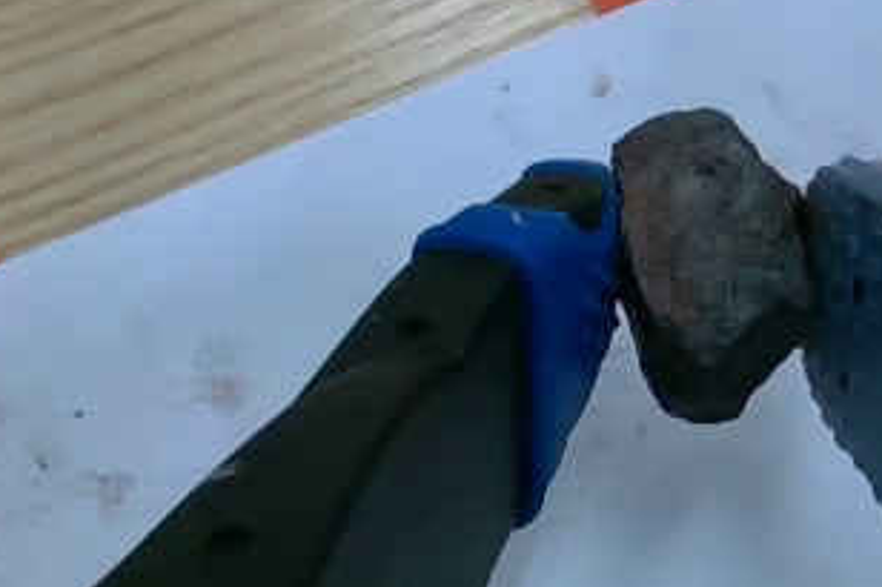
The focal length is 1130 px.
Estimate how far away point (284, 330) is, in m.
0.140
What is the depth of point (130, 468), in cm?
13.5
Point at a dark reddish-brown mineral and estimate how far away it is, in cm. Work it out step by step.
Position in the image: (708, 256)
Edges: (623, 275), (805, 255)
Span in pixels = √((805 − 623)² + (275 − 255)²) = 183 px
Actual span ≈ 2.1 cm
Depth = focal length × actual span ÷ span in pixels = 1130 × 2.1 ÷ 183 = 13.0 cm
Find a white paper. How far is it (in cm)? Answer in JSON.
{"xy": [262, 365], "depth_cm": 13.9}
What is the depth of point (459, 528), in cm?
10.6
